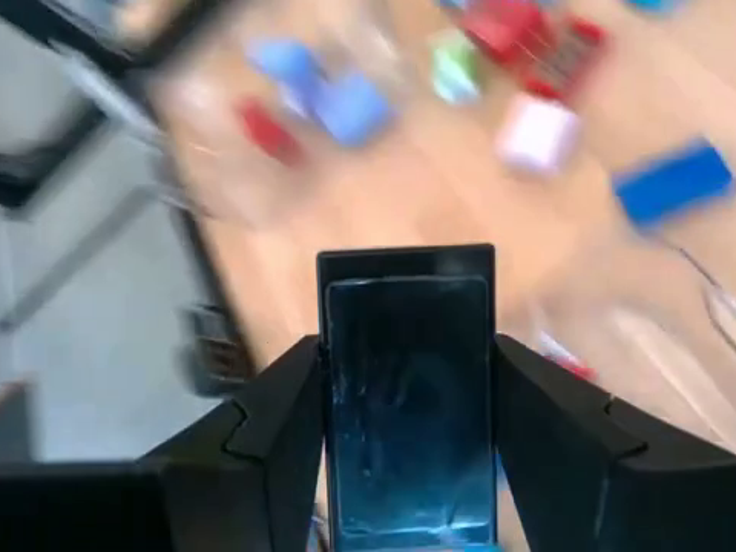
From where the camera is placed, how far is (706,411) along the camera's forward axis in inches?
11.83

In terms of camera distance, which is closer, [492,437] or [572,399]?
[572,399]

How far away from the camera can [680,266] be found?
1.071 ft

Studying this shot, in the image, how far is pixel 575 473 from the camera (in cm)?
6.9

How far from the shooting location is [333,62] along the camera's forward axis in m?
0.52

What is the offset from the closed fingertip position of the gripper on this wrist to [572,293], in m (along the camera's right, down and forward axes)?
(0.135, -0.006, 0.243)

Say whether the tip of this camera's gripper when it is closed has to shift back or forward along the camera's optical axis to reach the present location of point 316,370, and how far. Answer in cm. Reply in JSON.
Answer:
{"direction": "back", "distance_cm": 1.9}

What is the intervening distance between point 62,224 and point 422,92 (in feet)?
7.22

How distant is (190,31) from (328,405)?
2.226 ft

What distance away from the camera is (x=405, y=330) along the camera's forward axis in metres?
0.10

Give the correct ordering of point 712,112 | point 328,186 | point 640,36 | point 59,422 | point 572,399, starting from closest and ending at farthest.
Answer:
point 572,399
point 712,112
point 640,36
point 328,186
point 59,422

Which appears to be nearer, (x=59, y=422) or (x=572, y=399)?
(x=572, y=399)

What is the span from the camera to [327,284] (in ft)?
0.32

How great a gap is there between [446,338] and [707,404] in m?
0.29

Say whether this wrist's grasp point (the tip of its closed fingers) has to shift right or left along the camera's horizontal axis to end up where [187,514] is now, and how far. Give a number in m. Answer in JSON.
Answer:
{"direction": "left", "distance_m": 0.024}

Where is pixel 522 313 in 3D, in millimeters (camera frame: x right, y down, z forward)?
(113, 27, 365)

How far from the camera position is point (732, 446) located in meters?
0.29

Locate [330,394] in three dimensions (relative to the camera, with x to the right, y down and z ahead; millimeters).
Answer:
(-7, 23, 97)

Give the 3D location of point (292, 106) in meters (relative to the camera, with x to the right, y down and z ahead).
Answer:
(-0.080, -0.179, 0.524)

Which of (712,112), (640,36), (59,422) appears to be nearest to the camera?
(712,112)

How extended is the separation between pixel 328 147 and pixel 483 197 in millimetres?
171

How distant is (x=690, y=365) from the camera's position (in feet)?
1.02

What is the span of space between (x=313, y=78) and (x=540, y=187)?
0.827 feet

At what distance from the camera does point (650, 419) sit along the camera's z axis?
68mm

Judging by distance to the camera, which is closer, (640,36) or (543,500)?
(543,500)

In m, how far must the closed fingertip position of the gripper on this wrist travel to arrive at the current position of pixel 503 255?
0.29

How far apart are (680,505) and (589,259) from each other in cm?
33.1
